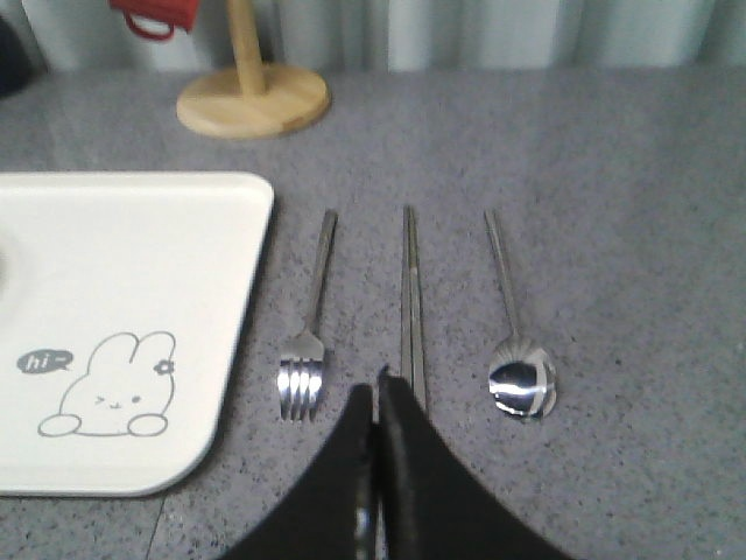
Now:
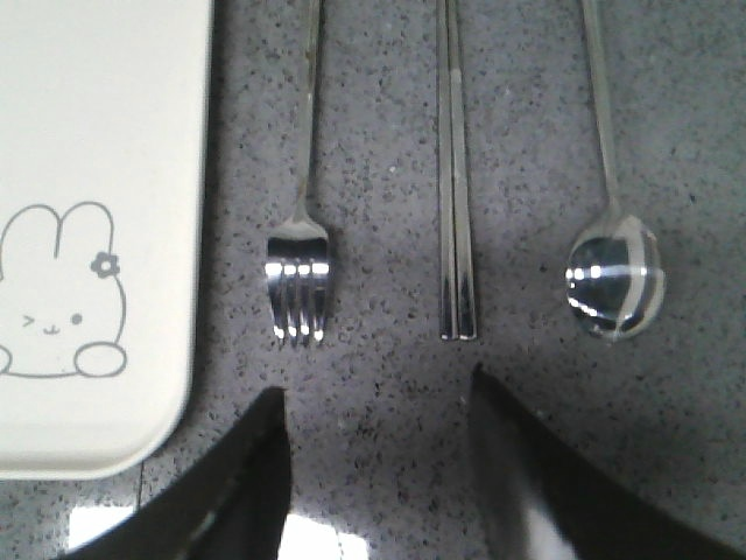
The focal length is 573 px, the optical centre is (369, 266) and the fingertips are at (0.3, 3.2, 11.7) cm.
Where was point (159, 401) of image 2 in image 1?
[186, 451]
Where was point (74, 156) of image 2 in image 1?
[156, 307]
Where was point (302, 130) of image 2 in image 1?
[312, 297]
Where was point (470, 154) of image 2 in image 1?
[423, 311]
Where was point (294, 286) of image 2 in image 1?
[297, 376]
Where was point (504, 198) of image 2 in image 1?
[446, 336]
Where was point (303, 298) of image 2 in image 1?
[303, 383]
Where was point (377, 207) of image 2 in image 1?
[359, 339]
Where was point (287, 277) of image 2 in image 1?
[293, 370]
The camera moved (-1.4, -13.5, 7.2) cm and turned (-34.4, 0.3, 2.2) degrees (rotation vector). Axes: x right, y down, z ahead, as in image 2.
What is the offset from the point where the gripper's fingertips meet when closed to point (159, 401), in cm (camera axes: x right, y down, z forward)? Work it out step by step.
Match in image 1: (186, 451)
Lens distortion: small
Without the rotation = (186, 451) rotated by (34.4, -0.3, -2.2) degrees = (185, 103)
Shift in y = 103 - 401 = -298 px
Pixels from centre = 103 - 266 = -163 px
Depth = (focal length * move down - pixels from centre * move ahead) / shift = (573 * (-13.5) - (-163) * 7.2) / (-298) = (-7735.5 - (-1173.6)) / (-298) = -6561.9 / (-298) = 22.0 cm
Right of the camera = (x - centre x) * depth / focal length = (159 - 369) * 22.0 / 573 = -8.1 cm
Down from the camera = (y - centre y) * depth / focal length = (401 - 266) * 22.0 / 573 = 5.2 cm
From the fingertips = (right, down, depth) - fingertips = (-8.1, 5.2, 22.0) - (0.3, 3.2, 11.7) = (-8.4, 2.0, 10.3) cm
Would the fingertips close on that exact spot? no
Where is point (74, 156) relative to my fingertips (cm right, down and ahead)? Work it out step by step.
Match in image 1: (156, 307)
Lens distortion: small
Without the rotation = (156, 307) rotated by (34.4, -0.3, -2.2) degrees = (115, -59)
Shift in y = -59 - 156 = -215 px
Pixels from centre = -59 - 266 = -325 px
Depth = (focal length * move down - pixels from centre * move ahead) / shift = (573 * (-13.5) - (-325) * 7.2) / (-215) = (-7735.5 - (-2340)) / (-215) = -5395.5 / (-215) = 25.1 cm
Right of the camera ≈ -12.8 cm
Down from the camera ≈ -4.7 cm
From the fingertips = (right, down, depth) - fingertips = (-12.8, -4.7, 25.1) - (0.3, 3.2, 11.7) = (-13.1, -7.9, 13.4) cm
Would the fingertips close on that exact spot? no
